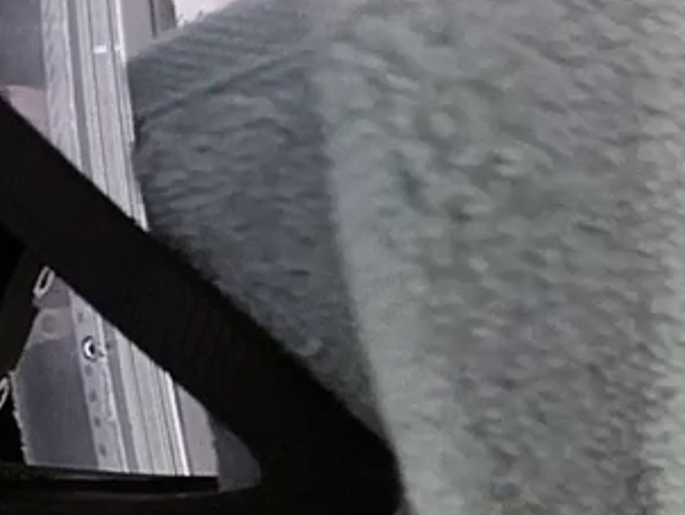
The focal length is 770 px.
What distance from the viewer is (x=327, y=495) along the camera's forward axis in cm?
8.0

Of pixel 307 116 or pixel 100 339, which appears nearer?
pixel 307 116

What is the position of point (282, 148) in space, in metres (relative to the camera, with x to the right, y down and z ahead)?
(-0.006, -0.011, 0.078)

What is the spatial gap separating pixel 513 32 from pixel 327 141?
0.020 meters

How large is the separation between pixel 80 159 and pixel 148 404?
0.106 metres

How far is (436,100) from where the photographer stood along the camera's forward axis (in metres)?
0.068

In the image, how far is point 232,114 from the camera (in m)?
0.079

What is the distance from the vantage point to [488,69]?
0.066 meters

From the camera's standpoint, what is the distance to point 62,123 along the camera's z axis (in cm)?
30.9

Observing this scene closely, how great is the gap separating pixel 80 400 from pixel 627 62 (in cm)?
32.2

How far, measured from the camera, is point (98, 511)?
2.90 inches

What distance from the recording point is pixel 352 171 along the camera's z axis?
71 mm

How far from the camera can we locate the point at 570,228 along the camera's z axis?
0.217 ft

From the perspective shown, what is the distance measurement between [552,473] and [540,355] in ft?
0.037

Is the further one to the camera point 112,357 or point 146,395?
point 112,357

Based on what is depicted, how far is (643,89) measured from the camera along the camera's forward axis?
0.204 ft

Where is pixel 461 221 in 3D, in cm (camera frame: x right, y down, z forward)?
(1.1, -0.3, 6.8)

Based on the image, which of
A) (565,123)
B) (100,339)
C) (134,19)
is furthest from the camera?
(100,339)

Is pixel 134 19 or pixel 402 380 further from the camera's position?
pixel 134 19

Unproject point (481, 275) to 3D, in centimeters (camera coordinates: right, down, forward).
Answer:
(1.2, 0.2, 6.8)

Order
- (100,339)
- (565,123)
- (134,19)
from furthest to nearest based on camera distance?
1. (100,339)
2. (134,19)
3. (565,123)
